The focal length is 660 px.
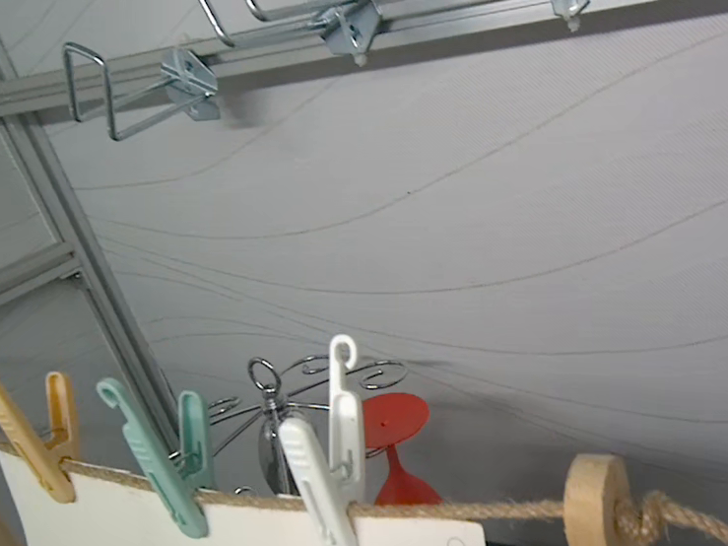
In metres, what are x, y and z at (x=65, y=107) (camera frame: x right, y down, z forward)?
(-0.323, -0.167, 0.868)

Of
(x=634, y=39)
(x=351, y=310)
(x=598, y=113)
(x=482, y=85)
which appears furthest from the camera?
(x=351, y=310)

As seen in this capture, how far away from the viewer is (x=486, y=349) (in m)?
0.686

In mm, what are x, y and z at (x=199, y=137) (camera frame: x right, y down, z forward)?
(-162, -128, 772)

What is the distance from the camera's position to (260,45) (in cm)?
61.0

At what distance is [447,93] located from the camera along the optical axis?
58.7 cm

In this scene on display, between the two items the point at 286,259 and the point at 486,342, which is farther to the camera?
the point at 286,259

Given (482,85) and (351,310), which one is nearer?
(482,85)

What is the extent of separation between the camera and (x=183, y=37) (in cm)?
72.1

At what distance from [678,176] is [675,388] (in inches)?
7.74

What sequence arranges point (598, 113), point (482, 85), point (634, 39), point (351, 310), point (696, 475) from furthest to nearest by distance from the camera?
point (351, 310) → point (696, 475) → point (482, 85) → point (598, 113) → point (634, 39)

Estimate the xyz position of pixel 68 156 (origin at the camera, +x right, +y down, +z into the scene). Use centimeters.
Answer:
(-33.8, -12.3, 90.8)

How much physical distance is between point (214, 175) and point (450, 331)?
0.303 metres

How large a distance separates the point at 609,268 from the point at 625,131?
116 millimetres

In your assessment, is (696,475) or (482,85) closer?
(482,85)

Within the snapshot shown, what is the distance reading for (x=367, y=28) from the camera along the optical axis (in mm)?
541

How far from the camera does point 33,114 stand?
89.8 cm

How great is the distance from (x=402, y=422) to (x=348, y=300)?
8.98 inches

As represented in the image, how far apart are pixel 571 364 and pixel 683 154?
0.743 feet

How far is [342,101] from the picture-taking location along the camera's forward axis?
650 millimetres

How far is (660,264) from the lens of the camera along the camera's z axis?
544 mm

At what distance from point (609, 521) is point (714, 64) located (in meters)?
0.400

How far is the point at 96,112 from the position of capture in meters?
0.842
